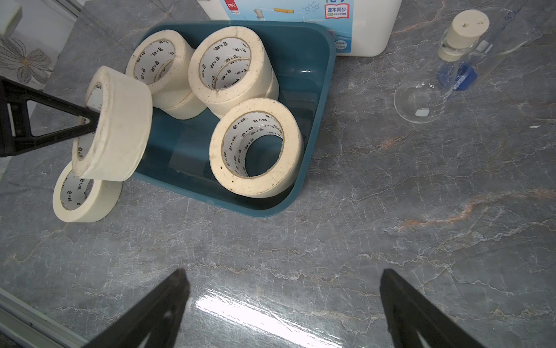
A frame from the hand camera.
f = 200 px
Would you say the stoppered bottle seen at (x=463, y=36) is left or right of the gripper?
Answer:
right
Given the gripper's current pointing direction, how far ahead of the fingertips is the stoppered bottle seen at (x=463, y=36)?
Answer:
12.9 cm in the pointing direction.
